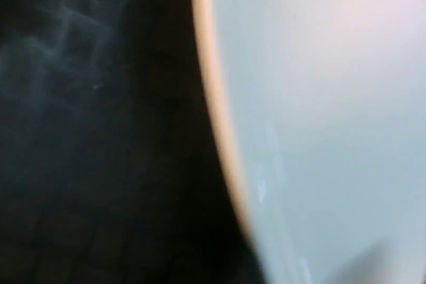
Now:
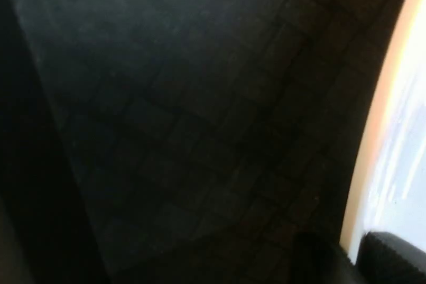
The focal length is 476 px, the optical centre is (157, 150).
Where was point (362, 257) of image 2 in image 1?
on the gripper
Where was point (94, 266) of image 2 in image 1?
out of view
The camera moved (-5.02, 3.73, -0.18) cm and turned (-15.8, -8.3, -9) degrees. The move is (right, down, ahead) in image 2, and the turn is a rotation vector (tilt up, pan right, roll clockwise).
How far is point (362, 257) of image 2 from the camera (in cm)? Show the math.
Match in image 1: it moves with the camera, so can't triangulate
Depth by eye ≈ 10.6 cm
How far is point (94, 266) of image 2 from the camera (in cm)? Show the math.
Match in image 1: out of view, so can't triangulate
Depth by eye ≈ 11.9 cm
